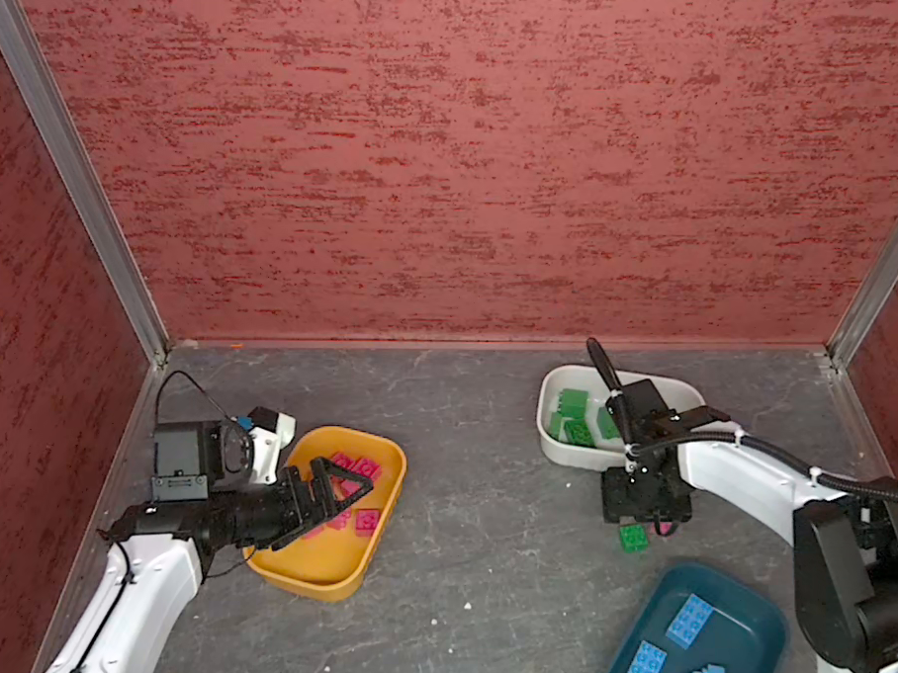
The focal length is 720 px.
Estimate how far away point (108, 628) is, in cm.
49.4
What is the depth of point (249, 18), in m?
0.863
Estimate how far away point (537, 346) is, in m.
1.273
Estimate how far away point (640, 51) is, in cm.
88.9
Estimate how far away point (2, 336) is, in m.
0.865
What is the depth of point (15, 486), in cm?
88.5
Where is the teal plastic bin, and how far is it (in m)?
(746, 631), 0.915 m
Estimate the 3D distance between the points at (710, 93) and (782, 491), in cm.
59.2
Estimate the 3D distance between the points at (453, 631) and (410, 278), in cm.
56.8
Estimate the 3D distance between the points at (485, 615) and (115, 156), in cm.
81.8
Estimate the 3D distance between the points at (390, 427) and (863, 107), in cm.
80.3
